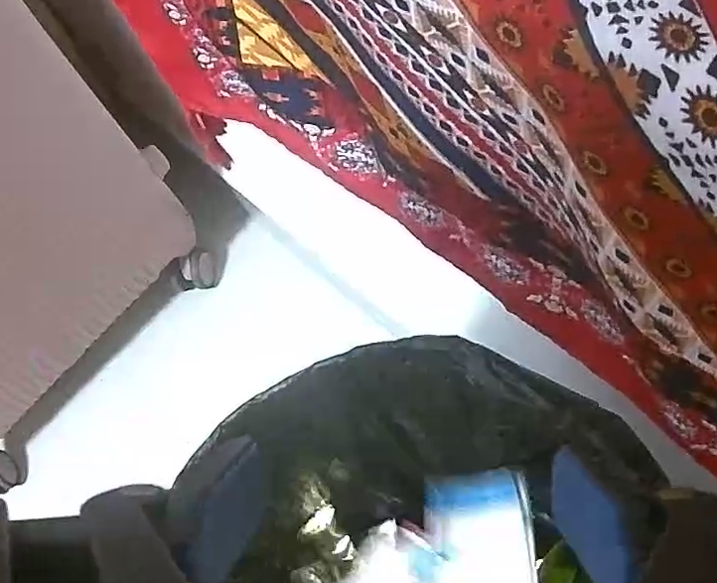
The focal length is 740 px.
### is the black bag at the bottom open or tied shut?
open, with stuff inside

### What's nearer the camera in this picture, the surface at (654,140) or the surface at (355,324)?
The surface at (654,140) is in front.

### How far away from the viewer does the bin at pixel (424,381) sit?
Depth: 0.455 meters.

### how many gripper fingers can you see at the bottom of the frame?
Two gripper fingers are visible, one on each side.

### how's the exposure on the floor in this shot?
The floor is overexposed and looks almost pure white in places.

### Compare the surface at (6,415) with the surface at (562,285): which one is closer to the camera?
The surface at (562,285), by the look of it.

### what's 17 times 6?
17 times 6 is 102.

